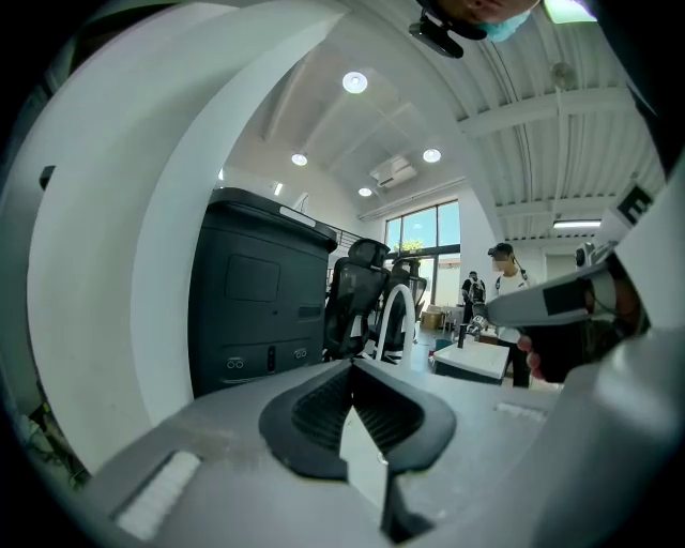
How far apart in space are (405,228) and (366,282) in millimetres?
5780

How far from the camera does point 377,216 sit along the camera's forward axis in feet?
21.928

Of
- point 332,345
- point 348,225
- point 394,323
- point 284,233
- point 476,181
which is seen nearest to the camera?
point 284,233

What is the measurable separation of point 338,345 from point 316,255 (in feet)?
2.261

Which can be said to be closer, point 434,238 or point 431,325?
point 431,325

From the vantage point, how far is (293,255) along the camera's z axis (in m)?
0.521

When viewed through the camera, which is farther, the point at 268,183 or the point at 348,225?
the point at 348,225

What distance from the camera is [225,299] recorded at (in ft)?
1.199

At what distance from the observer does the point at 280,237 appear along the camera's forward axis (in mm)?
480

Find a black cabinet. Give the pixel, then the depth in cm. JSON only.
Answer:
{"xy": [257, 310], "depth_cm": 42.8}

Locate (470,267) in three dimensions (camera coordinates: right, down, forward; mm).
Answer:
(3498, -289, 3890)

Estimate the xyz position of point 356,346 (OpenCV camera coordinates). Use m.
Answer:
(0.077, 0.497, 1.104)

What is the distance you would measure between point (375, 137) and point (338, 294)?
5.173m

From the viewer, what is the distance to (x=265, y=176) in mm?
4621

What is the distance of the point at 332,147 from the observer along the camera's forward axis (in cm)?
440.0

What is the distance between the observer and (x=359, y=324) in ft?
3.630

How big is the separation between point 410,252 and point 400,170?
2897mm

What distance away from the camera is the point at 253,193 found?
1.154ft
